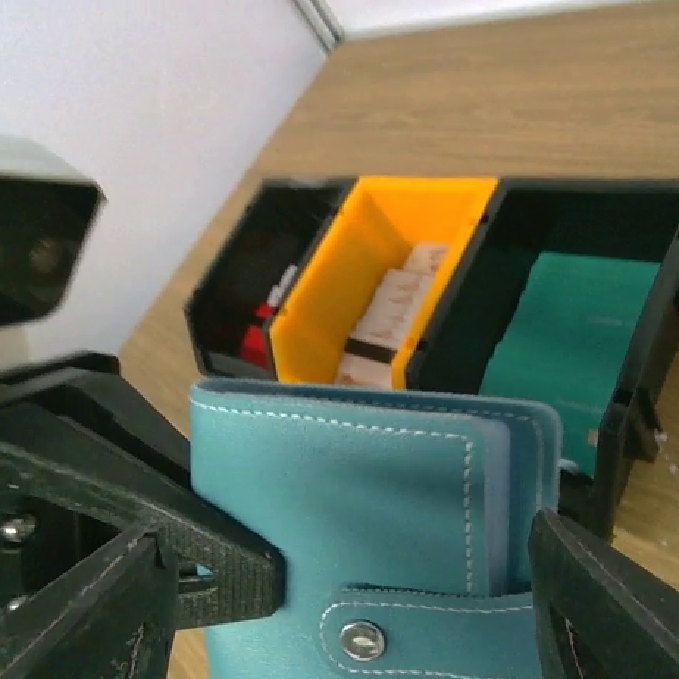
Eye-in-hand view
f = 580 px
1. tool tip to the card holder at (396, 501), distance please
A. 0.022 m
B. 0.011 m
A. 0.022 m
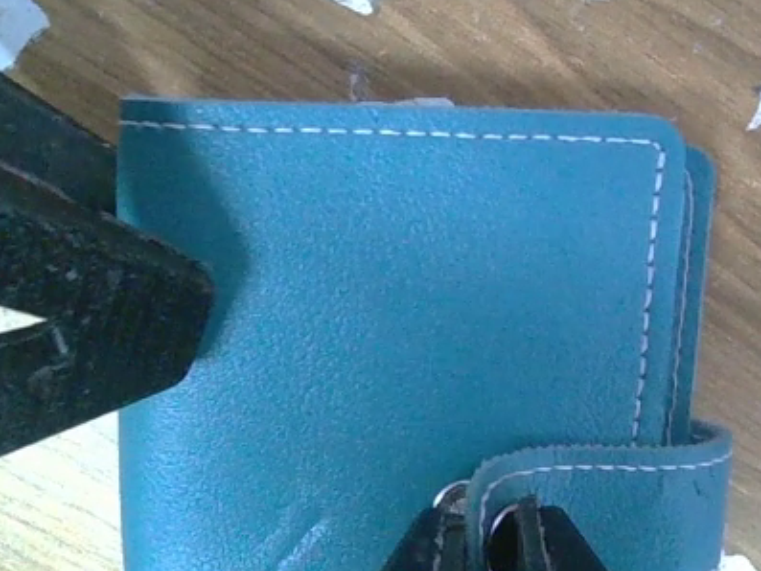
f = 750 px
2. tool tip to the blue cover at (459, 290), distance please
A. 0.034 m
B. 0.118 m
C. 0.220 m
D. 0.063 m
A. 0.034 m
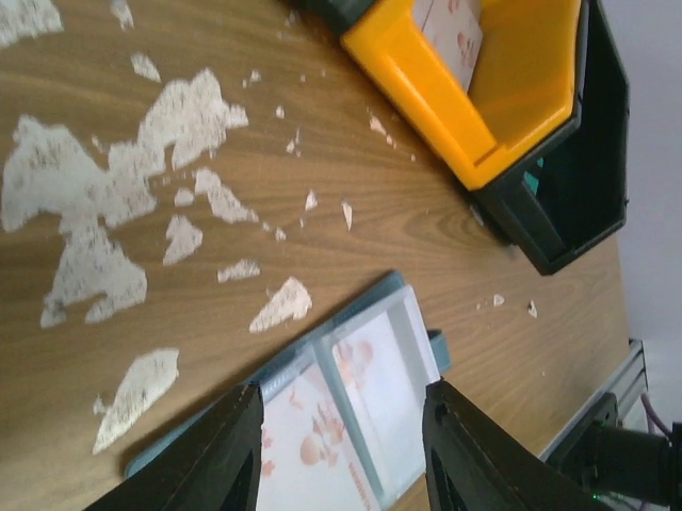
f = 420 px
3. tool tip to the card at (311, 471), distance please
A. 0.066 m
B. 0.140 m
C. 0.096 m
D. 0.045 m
C. 0.096 m
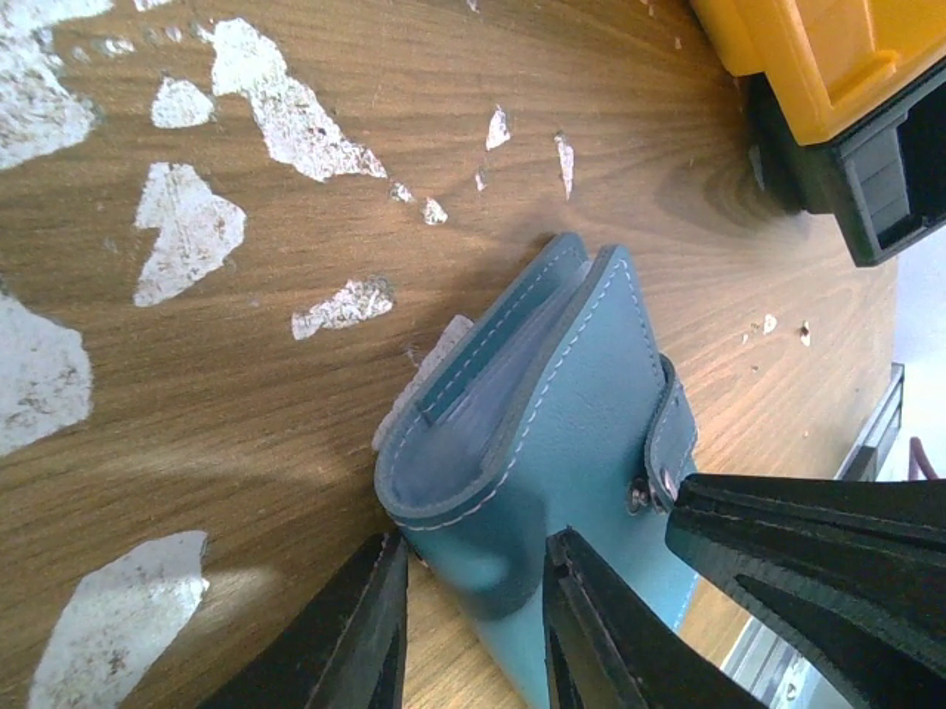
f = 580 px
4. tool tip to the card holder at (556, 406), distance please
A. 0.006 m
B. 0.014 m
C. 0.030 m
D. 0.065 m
C. 0.030 m
